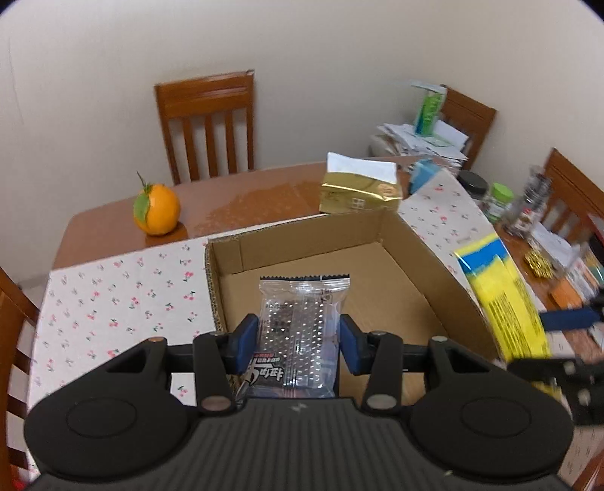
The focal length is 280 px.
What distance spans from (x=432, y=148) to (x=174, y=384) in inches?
47.07

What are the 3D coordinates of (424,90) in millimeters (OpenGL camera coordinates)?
(668, 871, -1206)

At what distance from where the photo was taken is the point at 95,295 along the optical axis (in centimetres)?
32.5

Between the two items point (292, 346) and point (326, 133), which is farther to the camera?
point (326, 133)

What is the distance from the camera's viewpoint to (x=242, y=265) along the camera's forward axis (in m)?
0.350

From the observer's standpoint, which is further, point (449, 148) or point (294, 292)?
point (449, 148)

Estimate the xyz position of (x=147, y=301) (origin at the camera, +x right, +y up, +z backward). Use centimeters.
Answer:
(-19.9, -6.3, -32.7)

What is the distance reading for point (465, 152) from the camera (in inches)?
44.97

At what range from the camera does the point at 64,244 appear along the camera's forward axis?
1.294 ft

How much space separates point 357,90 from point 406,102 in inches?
12.11

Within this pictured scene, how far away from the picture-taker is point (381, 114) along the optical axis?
1.258 m

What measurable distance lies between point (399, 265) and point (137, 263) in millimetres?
383

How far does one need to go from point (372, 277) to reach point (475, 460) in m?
0.335

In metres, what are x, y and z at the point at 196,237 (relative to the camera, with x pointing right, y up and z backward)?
(-0.161, 0.025, -0.423)

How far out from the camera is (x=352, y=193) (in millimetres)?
436

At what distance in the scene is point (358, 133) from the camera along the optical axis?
4.267 feet

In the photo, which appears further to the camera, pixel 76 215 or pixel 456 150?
pixel 456 150

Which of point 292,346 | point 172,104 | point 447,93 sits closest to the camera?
point 292,346

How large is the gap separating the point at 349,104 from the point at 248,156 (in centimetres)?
54.3

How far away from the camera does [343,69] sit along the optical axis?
1.043 meters

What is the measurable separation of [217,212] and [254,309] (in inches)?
8.77

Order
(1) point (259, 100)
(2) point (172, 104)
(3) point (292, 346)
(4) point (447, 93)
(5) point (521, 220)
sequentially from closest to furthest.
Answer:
(3) point (292, 346)
(5) point (521, 220)
(2) point (172, 104)
(1) point (259, 100)
(4) point (447, 93)

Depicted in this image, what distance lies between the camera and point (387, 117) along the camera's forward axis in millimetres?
1280
